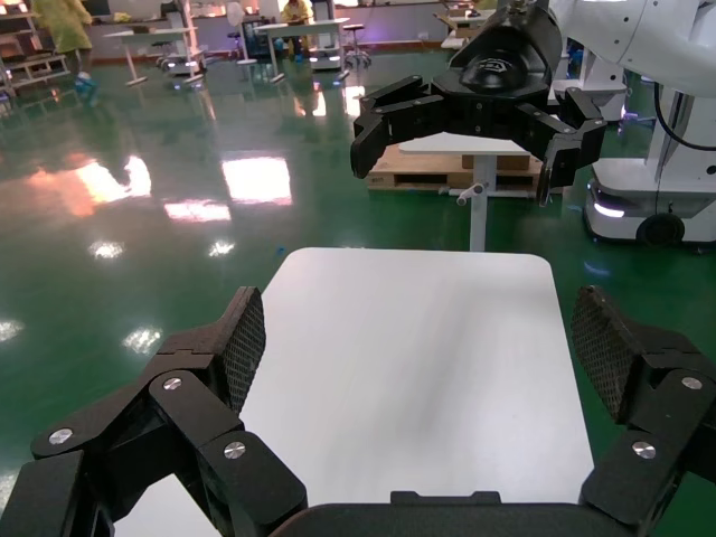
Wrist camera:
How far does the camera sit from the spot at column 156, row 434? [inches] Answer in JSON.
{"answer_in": 4.1}
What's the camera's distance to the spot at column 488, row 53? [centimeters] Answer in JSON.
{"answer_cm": 30.6}
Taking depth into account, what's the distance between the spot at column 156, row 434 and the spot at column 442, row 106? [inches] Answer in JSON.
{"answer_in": 10.7}
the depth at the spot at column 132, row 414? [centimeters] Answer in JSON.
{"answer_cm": 10.6}
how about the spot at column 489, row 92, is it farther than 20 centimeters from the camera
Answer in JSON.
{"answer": true}
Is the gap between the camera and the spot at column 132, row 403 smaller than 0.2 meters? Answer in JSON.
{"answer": true}
